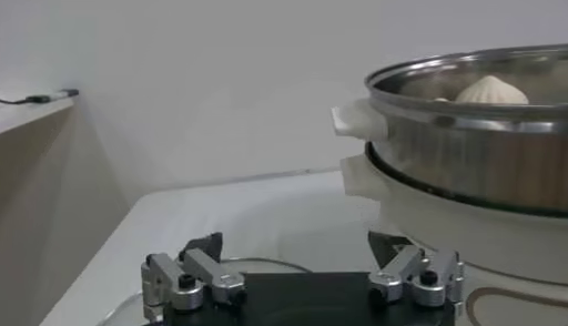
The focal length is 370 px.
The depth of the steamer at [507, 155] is 23.2 cm.
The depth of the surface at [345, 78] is 65.9 cm.
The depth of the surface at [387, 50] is 64.1 cm.
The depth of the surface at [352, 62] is 64.9 cm.
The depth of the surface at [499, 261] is 26.4 cm.
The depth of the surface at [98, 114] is 68.9 cm.
